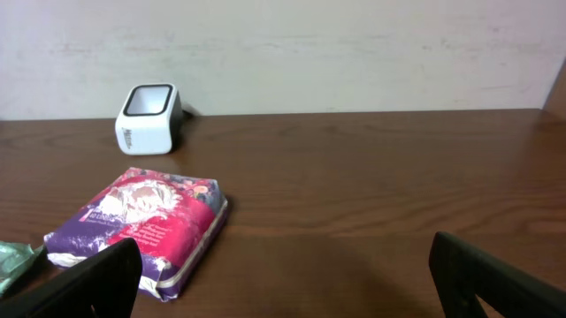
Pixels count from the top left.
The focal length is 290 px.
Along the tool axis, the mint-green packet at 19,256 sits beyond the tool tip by 0.125 metres.
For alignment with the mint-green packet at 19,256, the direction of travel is left.
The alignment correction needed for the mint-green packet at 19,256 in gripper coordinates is 0.239 metres left and 0.118 metres down.
